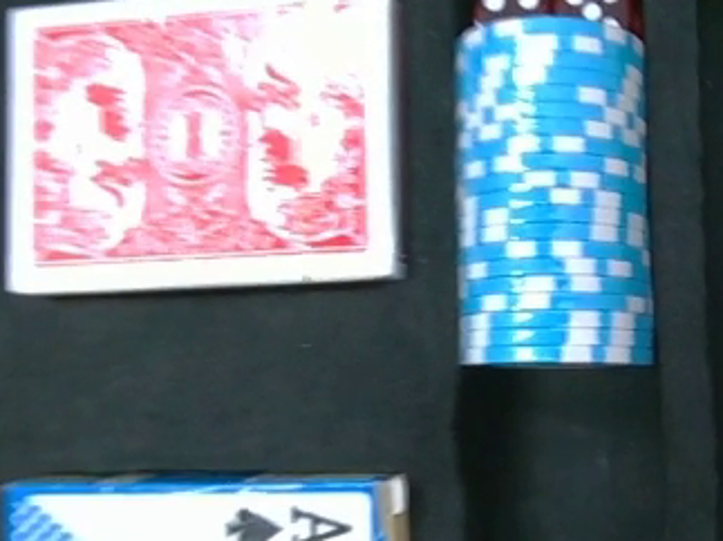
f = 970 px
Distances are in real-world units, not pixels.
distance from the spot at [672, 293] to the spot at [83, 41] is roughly 0.143m
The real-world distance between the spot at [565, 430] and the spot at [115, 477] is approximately 0.100m.
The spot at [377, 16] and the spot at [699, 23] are 0.072m apart.
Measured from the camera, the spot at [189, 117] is 0.227m away.
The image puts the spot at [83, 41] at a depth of 0.239m.
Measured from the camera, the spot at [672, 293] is 0.189m away.
